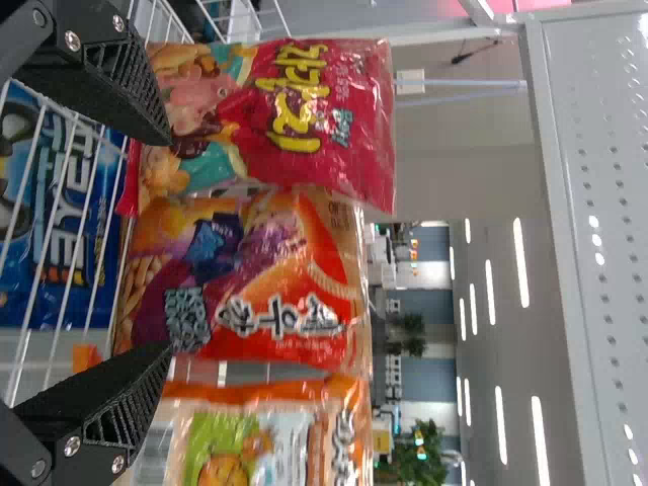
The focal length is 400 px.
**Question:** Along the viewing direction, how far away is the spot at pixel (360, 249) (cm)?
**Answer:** 32.9cm

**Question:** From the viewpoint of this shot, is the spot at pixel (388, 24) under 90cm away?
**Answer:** nope

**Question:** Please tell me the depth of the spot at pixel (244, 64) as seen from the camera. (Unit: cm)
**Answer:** 30.1cm

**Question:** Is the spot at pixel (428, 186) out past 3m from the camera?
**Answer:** nope

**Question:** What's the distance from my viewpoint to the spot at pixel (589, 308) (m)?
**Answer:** 0.330m

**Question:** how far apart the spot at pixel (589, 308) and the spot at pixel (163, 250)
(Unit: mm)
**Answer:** 347mm

